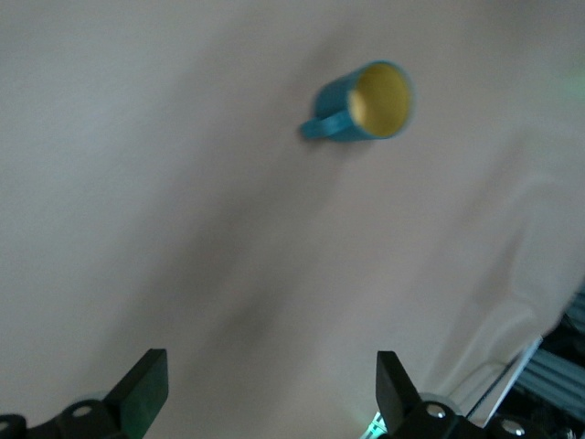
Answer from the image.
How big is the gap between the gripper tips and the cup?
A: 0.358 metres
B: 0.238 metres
A
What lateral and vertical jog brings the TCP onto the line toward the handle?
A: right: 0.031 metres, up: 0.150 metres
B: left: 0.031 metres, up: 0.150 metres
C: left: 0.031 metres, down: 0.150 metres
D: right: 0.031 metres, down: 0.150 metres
A
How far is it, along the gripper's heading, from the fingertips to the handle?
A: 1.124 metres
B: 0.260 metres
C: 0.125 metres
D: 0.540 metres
B
